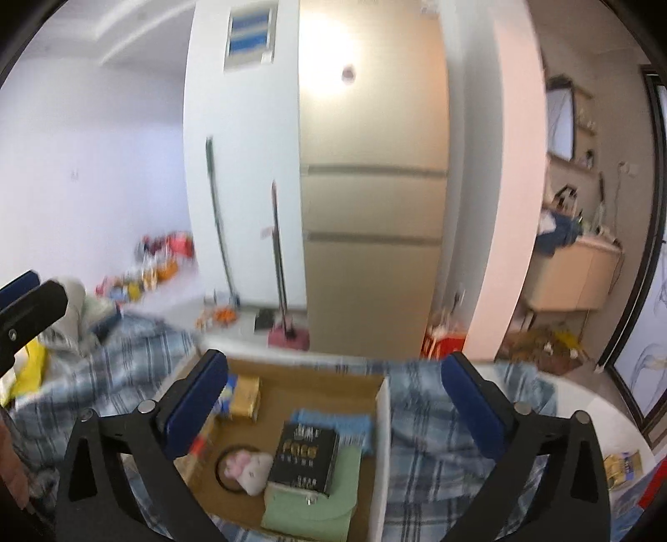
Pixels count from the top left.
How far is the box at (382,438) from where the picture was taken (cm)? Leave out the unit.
20.1
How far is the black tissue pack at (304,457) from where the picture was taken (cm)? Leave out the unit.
16.8
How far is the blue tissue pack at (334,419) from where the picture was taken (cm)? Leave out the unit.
23.1
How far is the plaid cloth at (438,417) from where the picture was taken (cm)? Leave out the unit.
23.8
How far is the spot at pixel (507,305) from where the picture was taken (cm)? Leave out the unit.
101.2
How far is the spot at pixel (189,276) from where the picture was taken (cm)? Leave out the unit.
224.6
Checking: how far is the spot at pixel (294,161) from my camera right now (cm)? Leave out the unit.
128.3
